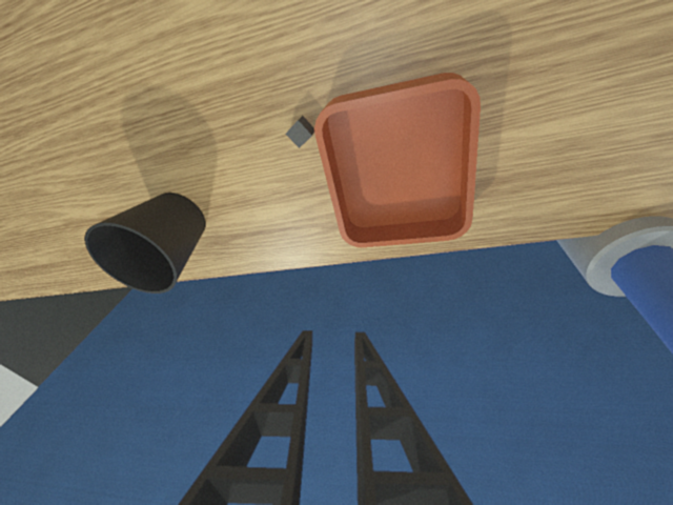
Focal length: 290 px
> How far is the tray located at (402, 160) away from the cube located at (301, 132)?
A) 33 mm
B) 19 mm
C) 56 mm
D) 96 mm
D)
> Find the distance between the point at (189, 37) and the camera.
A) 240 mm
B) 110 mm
A)
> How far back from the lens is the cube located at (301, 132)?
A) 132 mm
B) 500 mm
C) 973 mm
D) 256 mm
D)
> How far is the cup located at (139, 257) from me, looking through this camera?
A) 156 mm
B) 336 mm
B)
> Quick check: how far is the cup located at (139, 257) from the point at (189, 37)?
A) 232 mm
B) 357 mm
A)
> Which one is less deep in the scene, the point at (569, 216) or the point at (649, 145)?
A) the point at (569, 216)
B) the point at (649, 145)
B)
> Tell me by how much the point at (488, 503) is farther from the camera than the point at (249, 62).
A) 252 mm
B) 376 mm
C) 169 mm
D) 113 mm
C)
